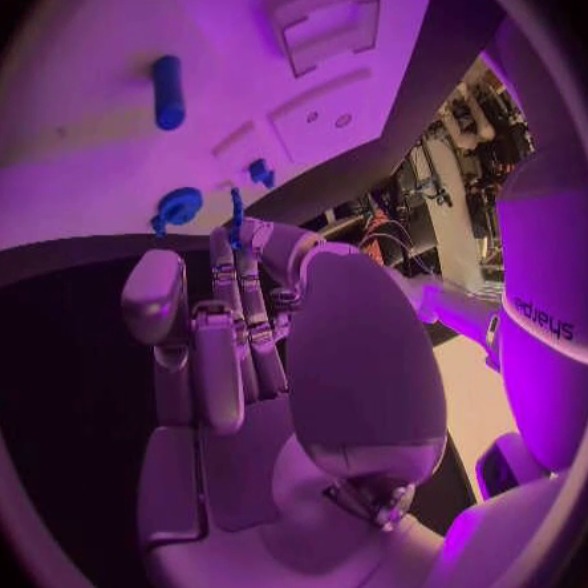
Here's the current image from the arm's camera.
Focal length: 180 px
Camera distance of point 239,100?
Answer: approximately 11 cm
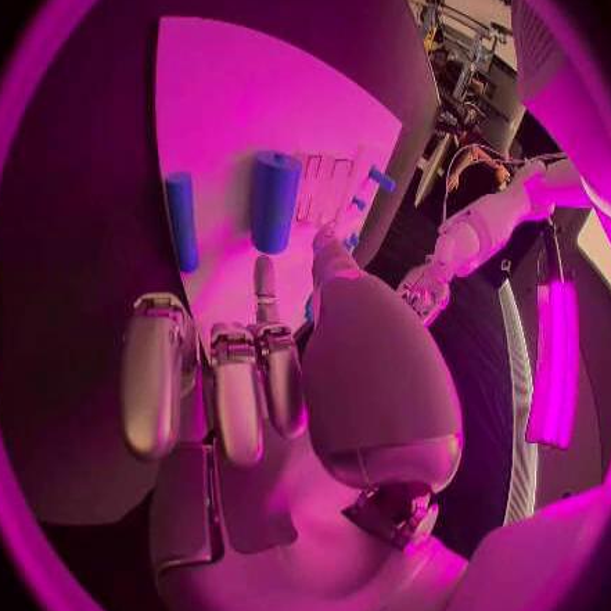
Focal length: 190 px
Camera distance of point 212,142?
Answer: approximately 9 cm
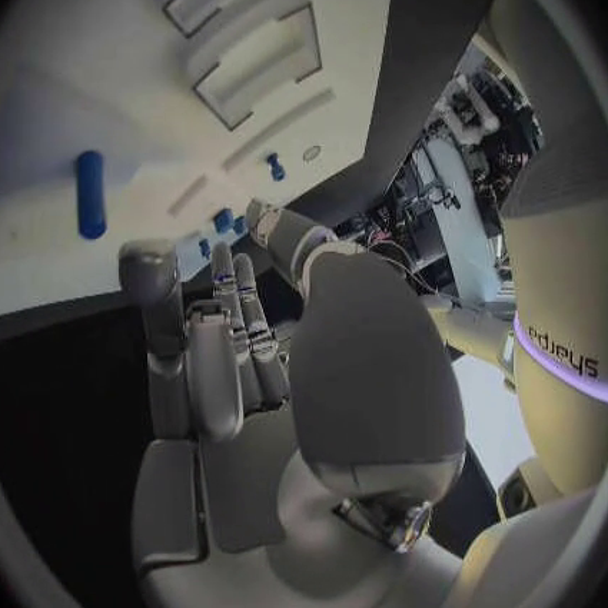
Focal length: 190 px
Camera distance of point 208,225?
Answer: approximately 22 cm
